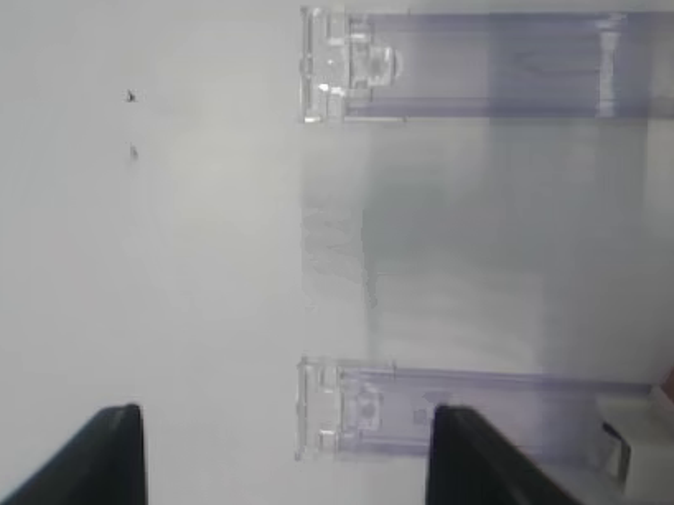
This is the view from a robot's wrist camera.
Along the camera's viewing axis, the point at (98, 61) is 0.287 meters out.
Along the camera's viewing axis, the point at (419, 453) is 0.312 meters out.
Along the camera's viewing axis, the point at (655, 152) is 0.284 meters out.
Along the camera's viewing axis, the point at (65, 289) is 0.307 meters out.
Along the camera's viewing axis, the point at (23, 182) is 0.298 meters out.
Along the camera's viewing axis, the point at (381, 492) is 0.317 meters out.
